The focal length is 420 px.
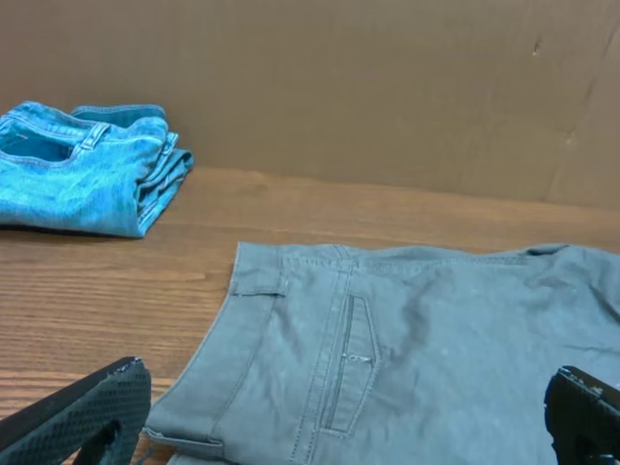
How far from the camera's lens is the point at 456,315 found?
34.7 centimetres

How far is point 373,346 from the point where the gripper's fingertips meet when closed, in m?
0.23

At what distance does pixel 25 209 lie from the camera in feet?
1.32

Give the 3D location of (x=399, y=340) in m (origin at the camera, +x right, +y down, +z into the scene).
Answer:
(0.070, 0.084, 0.320)

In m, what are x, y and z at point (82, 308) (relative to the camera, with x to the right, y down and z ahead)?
(-0.179, 0.060, 0.349)

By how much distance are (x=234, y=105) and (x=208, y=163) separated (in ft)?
0.31

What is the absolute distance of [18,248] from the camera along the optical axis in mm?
410

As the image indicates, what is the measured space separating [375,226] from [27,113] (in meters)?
0.42

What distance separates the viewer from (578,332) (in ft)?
1.17

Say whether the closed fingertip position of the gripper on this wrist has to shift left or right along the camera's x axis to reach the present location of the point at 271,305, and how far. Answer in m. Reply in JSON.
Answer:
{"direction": "left", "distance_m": 0.038}

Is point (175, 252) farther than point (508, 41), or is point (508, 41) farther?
point (508, 41)

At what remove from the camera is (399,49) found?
0.52 meters

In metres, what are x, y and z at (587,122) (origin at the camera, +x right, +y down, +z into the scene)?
(0.395, -0.158, 0.558)

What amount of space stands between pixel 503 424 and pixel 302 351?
148 mm

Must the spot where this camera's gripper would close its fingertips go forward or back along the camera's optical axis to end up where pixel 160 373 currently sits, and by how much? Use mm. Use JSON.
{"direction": "forward", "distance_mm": 203}

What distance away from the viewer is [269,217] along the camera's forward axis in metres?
0.50

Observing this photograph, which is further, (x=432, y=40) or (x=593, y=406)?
(x=432, y=40)

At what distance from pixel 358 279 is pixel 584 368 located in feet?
0.66

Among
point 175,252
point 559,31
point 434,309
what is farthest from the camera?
point 559,31

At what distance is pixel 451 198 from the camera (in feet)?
1.97

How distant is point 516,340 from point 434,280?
8.5cm

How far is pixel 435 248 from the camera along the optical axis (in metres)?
0.44

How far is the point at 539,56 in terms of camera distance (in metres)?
0.52

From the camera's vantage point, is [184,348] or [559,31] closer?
[184,348]

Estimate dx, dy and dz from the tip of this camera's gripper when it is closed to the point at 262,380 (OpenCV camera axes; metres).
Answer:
(-0.040, 0.065, 0.190)

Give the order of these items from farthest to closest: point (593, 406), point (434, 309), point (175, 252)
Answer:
1. point (175, 252)
2. point (434, 309)
3. point (593, 406)

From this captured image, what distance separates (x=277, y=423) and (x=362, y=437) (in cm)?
5.3
